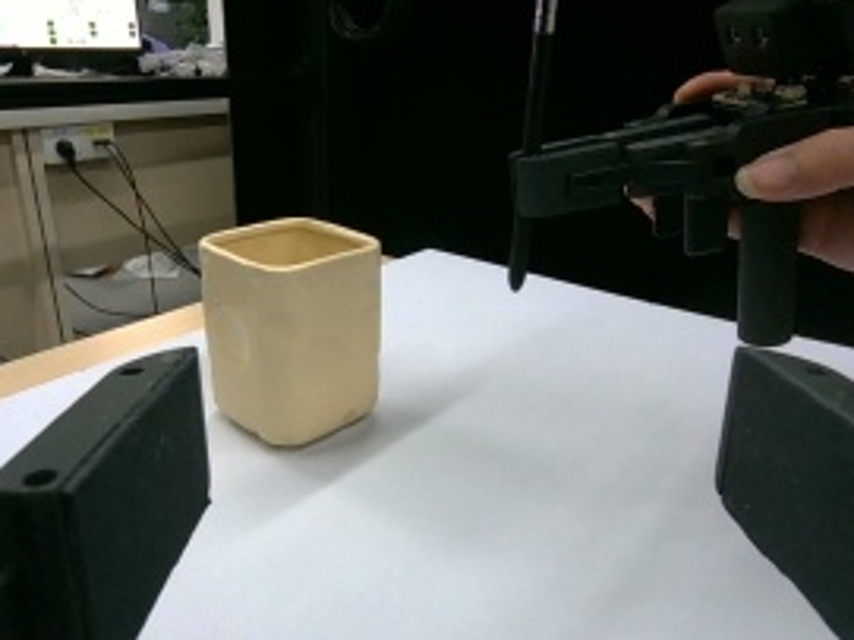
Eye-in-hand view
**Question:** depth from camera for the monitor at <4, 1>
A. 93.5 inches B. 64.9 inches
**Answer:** B

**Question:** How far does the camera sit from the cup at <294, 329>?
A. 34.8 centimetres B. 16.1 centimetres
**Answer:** A

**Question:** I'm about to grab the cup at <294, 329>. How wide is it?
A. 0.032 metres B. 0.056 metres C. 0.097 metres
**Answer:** C

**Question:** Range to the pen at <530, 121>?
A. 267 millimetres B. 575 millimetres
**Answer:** A

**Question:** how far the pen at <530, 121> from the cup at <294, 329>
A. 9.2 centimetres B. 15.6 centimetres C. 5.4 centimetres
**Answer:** B

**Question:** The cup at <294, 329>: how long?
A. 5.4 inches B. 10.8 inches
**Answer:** A

